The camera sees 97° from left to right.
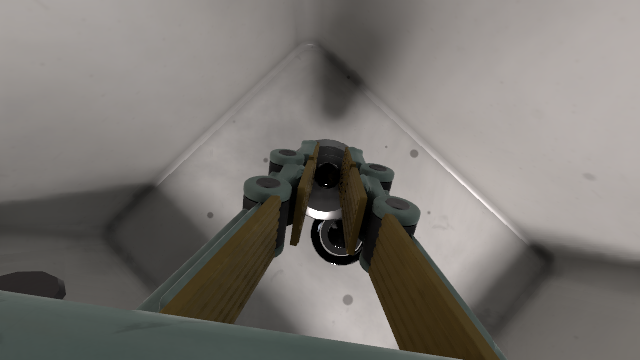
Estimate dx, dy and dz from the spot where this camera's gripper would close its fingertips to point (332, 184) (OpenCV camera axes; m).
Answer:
(0.003, 0.007, 0.013)

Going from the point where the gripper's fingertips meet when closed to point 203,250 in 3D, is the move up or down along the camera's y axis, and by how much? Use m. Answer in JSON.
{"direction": "down", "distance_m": 0.026}

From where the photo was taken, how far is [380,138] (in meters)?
0.441

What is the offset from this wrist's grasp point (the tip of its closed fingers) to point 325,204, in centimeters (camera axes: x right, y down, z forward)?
(-0.2, 2.4, 2.9)

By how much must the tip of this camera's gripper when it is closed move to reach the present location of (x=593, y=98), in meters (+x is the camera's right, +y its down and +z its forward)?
(0.199, -0.057, 0.015)

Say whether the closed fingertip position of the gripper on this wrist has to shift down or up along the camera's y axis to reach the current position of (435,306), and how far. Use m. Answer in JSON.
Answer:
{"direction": "down", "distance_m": 0.038}

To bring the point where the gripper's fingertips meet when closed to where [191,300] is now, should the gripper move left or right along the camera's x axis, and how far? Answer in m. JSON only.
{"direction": "left", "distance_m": 0.034}

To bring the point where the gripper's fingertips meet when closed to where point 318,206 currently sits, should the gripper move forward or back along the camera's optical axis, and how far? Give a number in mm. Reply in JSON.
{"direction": "forward", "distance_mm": 29}

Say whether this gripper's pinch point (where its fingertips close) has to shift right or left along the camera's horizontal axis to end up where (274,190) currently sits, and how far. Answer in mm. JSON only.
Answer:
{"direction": "left", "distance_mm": 25}

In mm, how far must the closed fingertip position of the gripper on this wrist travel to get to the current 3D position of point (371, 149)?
253

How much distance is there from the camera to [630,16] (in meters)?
0.168

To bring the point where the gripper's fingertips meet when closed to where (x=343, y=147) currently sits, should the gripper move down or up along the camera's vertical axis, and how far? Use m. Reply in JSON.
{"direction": "up", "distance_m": 0.023}

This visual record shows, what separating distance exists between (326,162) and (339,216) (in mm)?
46

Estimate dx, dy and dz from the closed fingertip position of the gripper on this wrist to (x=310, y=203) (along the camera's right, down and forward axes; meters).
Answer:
(-0.014, 0.023, 0.029)

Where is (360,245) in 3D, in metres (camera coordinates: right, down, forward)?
(0.060, 0.096, 0.421)

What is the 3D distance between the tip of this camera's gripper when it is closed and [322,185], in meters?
0.016

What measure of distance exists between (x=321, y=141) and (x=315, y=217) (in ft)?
0.207

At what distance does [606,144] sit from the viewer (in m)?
0.234

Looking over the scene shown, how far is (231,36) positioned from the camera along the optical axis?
0.334 metres
